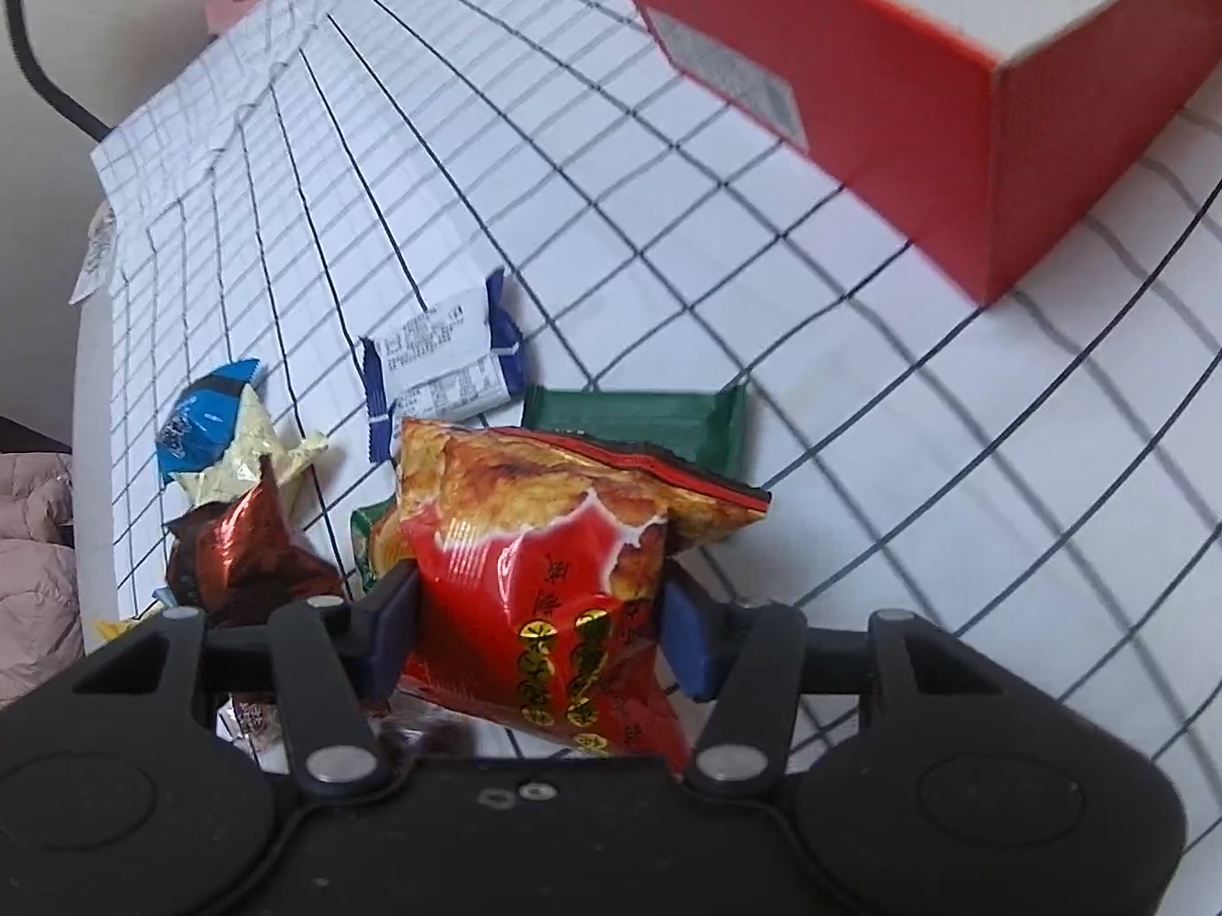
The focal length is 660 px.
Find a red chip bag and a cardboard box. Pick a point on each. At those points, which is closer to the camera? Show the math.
Red chip bag: at (541, 542), depth ≈ 12.2 cm
Cardboard box: at (970, 12), depth ≈ 22.1 cm
Comparison: 12.2 < 22.1
Closer: red chip bag
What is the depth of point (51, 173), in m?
0.794
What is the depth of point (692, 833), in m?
0.048
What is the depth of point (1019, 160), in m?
0.126
